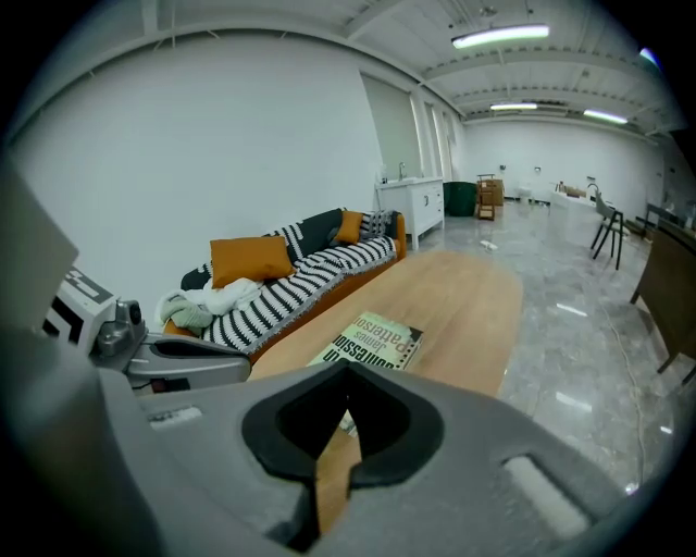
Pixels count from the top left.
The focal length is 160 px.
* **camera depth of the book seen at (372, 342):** 35 centimetres
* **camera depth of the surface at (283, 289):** 88 centimetres
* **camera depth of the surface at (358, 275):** 102 centimetres
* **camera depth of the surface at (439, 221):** 216 centimetres
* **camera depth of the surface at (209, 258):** 97 centimetres
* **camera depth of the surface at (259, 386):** 6 centimetres
